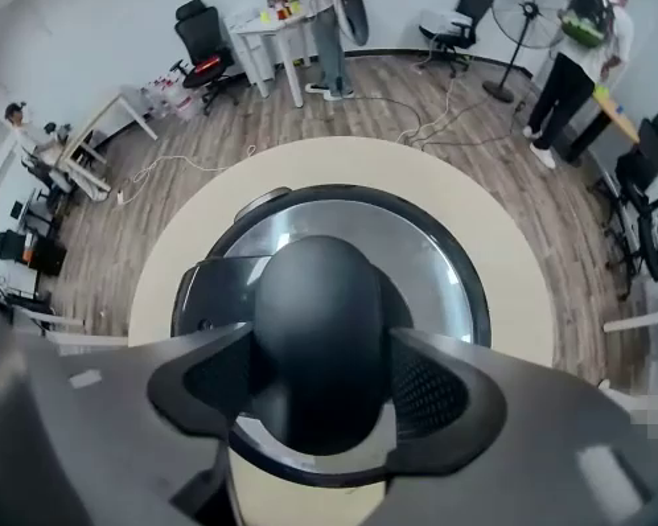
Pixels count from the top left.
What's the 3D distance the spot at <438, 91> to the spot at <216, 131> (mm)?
Roughly 2324mm
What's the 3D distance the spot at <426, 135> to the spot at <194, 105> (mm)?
Roughly 2600mm
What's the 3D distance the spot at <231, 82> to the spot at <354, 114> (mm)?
Roughly 1893mm
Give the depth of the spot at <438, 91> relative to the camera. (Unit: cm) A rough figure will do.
Roughly 141cm
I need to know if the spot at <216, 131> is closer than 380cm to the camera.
Yes
